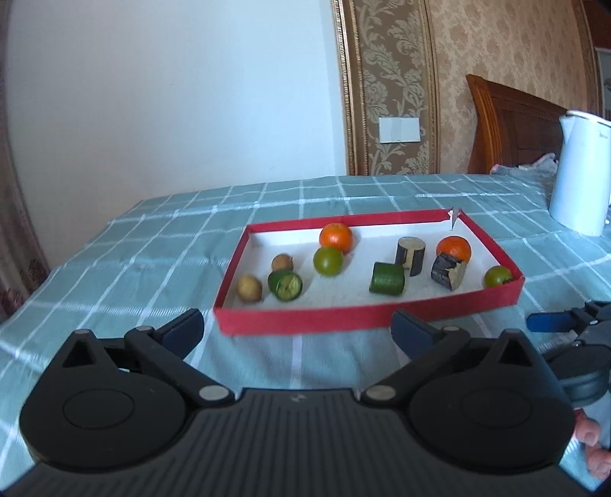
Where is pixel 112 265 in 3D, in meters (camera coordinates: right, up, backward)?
(-0.300, -0.039, -0.390)

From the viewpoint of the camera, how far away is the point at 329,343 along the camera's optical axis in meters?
0.236

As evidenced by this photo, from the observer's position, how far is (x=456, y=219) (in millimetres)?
381

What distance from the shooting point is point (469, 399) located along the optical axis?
0.050 meters

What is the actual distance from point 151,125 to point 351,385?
35.55 inches

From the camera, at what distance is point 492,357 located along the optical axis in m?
0.067

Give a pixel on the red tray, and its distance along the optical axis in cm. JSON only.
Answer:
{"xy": [306, 323], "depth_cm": 24.0}

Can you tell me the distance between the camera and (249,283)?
0.928ft

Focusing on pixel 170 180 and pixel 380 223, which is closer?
pixel 380 223

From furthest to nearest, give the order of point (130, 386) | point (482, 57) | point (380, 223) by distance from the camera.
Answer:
point (482, 57) → point (380, 223) → point (130, 386)

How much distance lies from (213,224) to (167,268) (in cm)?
14.6

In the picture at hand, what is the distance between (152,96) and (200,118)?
183 mm

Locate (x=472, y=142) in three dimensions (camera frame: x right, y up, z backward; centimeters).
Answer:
(78.4, 44.6, -105.0)

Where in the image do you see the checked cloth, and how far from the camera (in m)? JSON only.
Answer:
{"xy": [153, 245], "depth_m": 0.444}

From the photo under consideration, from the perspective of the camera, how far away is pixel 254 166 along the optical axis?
2.980ft

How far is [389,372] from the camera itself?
19.9 centimetres

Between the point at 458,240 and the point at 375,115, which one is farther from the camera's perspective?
the point at 375,115

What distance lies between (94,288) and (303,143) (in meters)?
0.773

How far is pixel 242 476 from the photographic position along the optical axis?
3.6 cm
